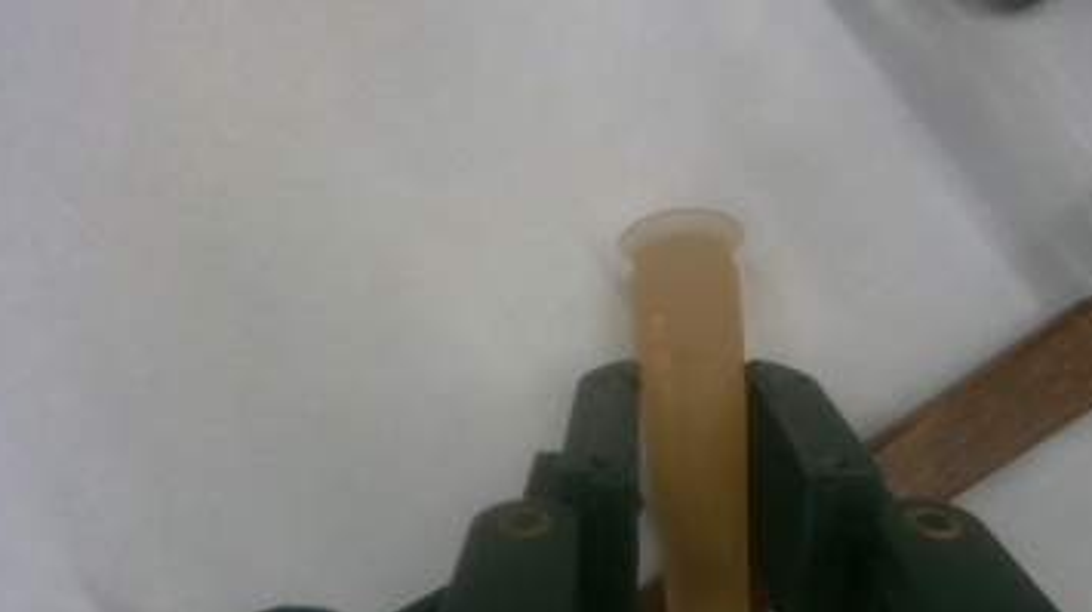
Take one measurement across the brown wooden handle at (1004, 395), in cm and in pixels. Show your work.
True span ~ 1.5 cm
Opposite edges: (984, 364), (1036, 444)
Apparent span = sqrt((1036 - 984)**2 + (444 - 364)**2) = 95 px
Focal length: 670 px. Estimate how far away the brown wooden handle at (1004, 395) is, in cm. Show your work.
Depth = focal length * true span / apparent span = 670 * 1.5 / 95 = 10.6 cm
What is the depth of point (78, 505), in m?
0.116
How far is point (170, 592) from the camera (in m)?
0.114
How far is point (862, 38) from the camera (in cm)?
13.1
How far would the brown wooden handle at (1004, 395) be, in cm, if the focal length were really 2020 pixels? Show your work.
Depth = focal length * true span / apparent span = 2020 * 1.5 / 95 = 31.9 cm
